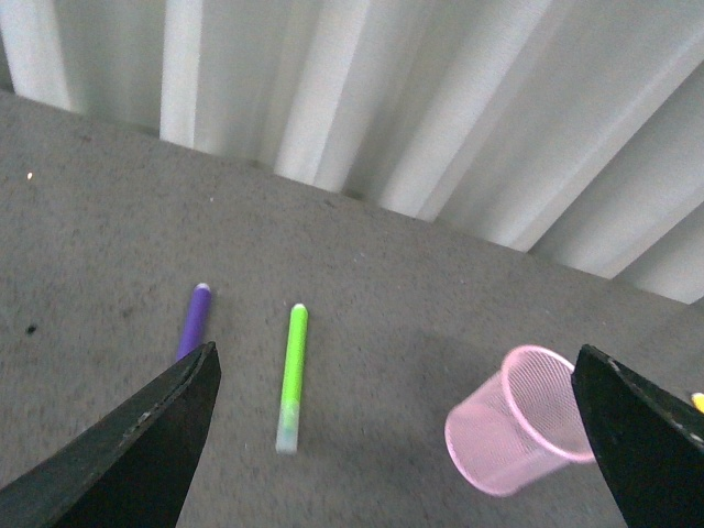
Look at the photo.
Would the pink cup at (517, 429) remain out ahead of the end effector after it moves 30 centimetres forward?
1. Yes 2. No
2. No

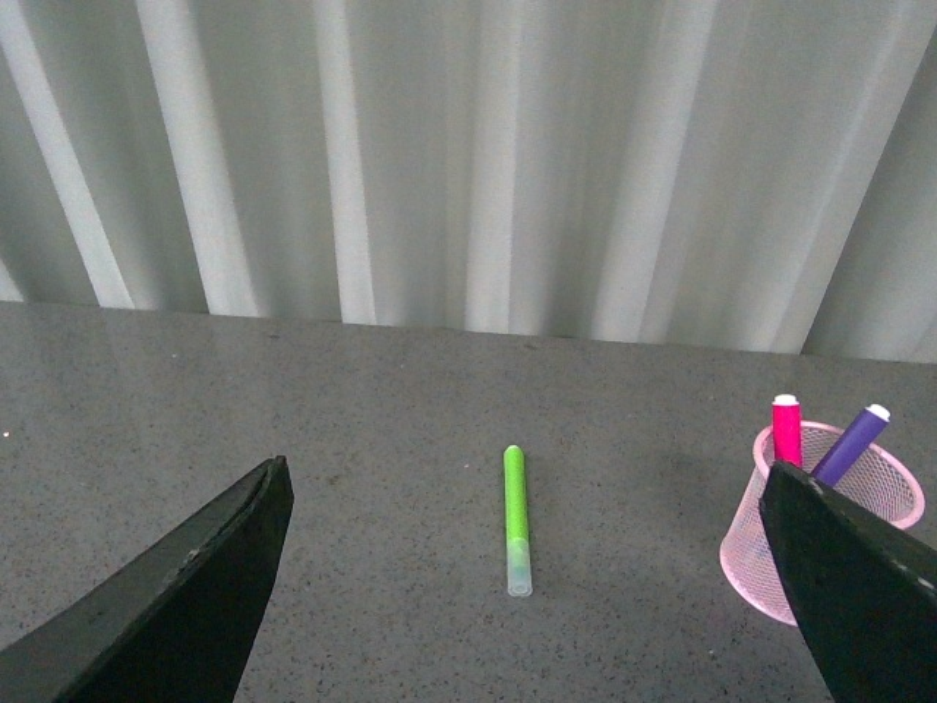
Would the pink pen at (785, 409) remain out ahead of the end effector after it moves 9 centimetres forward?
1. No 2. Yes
2. Yes

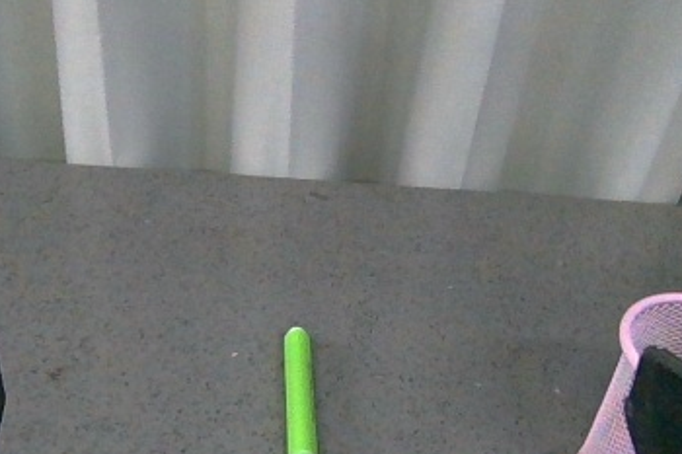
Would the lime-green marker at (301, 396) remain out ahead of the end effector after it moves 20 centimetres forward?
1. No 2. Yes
2. Yes

